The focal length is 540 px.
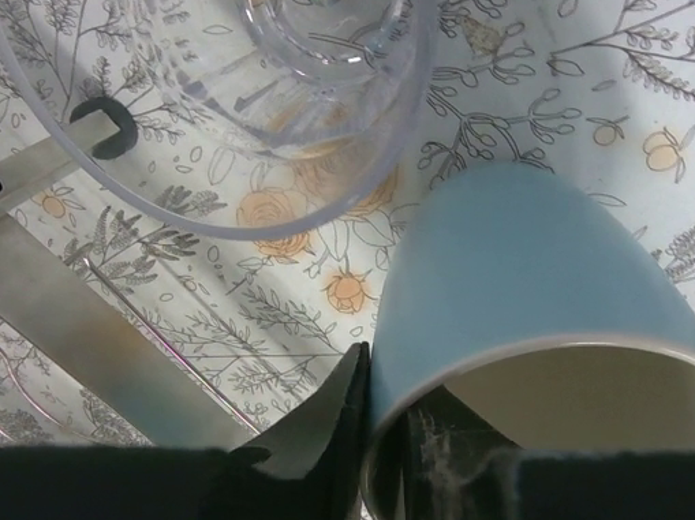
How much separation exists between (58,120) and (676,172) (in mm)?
231

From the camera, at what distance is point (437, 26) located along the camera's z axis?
16.7 centimetres

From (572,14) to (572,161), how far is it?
1.80 inches

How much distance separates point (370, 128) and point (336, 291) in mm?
73

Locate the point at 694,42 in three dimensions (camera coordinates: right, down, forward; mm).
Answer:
(101, -64, 150)

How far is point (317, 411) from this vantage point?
9.3 cm

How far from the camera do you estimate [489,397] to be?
0.16 metres

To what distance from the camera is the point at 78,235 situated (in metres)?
0.25

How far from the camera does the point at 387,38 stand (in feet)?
0.56

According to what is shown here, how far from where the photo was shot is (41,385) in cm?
32.0

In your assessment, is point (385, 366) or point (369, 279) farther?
point (369, 279)

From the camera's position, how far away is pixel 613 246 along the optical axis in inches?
4.28

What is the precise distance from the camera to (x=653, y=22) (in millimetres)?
151

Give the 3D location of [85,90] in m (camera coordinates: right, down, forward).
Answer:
(-0.099, -0.064, 0.212)

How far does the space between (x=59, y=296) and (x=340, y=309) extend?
106 millimetres

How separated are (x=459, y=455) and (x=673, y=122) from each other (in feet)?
0.48

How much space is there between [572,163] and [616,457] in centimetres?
16.3

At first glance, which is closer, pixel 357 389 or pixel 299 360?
pixel 357 389

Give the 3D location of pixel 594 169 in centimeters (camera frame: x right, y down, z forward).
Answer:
(8.4, -3.1, 17.6)

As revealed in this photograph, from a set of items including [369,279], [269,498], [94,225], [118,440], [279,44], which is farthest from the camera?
[118,440]

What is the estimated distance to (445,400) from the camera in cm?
9.7

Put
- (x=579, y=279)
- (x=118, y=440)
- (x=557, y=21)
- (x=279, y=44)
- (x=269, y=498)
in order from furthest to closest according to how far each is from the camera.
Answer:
(x=118, y=440) → (x=279, y=44) → (x=557, y=21) → (x=579, y=279) → (x=269, y=498)

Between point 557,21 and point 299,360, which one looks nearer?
point 557,21
